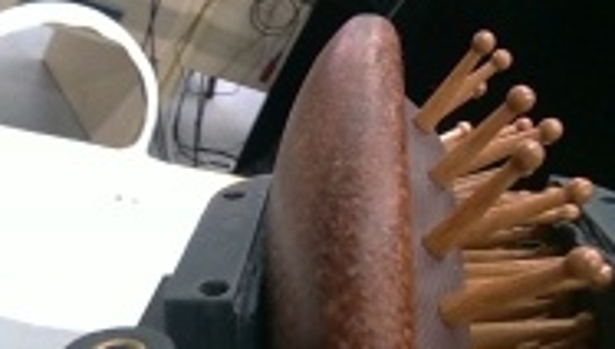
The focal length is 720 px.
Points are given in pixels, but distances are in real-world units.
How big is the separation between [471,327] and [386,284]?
22 millimetres

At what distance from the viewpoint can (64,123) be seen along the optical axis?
6.202 ft

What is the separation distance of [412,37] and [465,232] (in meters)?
1.48

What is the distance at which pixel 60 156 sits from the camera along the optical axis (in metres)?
0.31

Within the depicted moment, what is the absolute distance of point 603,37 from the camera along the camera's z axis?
1.35 m

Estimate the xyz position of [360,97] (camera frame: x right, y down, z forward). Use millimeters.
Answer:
(7, -9, 87)

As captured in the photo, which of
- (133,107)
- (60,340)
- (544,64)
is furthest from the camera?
(133,107)

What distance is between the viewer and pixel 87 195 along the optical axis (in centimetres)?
31.8

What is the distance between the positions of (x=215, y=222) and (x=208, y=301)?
2.0 cm

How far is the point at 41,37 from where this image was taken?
2141mm

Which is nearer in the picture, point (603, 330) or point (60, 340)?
point (603, 330)

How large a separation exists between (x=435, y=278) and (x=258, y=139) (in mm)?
1518

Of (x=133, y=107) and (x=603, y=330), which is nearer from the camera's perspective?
(x=603, y=330)

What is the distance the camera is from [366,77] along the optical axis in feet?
0.29

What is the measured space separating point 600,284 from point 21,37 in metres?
2.30

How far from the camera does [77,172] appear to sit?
0.31 m

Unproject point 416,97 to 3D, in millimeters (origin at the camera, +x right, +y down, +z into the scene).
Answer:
(248, -175, 1620)

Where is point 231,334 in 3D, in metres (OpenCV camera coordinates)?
(-0.008, 0.017, 0.078)

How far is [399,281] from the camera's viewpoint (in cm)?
7.4

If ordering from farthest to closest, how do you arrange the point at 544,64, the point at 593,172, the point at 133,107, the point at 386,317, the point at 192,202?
the point at 133,107, the point at 544,64, the point at 593,172, the point at 192,202, the point at 386,317

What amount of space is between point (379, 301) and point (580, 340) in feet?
0.11

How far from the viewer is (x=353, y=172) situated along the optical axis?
80 mm

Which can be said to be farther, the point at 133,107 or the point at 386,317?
the point at 133,107
